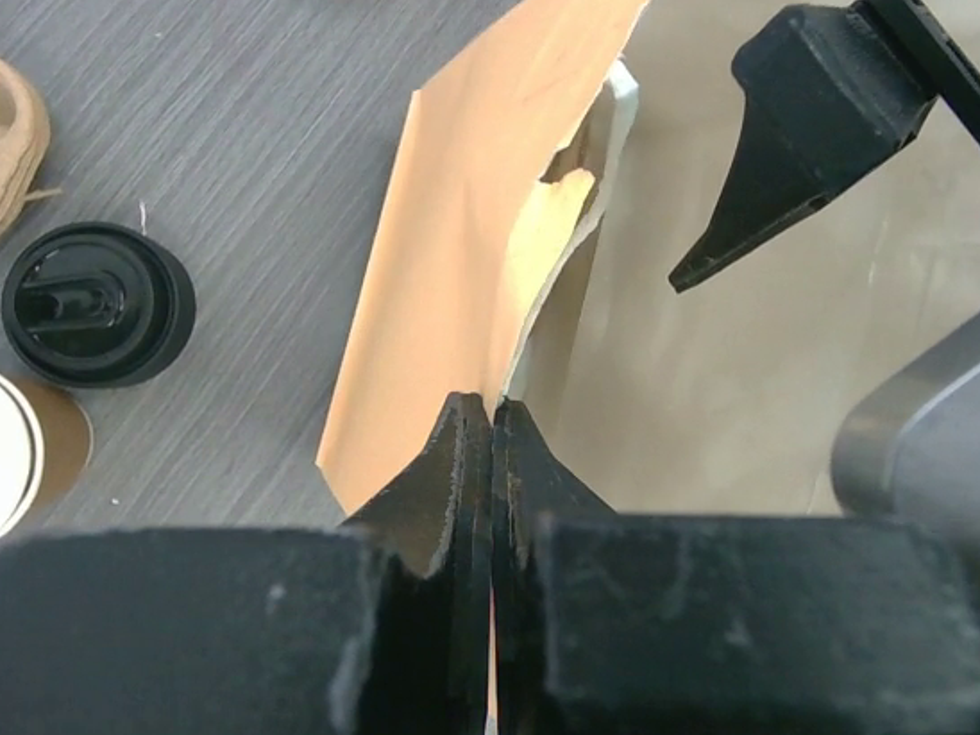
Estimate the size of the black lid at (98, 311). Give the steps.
True span ≈ 8.7 cm
Edges: (98, 222), (98, 387)
Apparent span = 387 - 222 = 165 px
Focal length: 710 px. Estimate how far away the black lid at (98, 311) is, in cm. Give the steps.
Distance from the camera = focal length · true span / apparent span = 710 · 8.7 / 165 = 37.4 cm
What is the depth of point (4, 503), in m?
0.29
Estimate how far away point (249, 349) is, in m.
0.41
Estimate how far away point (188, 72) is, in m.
0.42
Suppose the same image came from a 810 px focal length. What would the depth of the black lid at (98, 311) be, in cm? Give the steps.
Distance from the camera = focal length · true span / apparent span = 810 · 8.7 / 165 = 42.7 cm
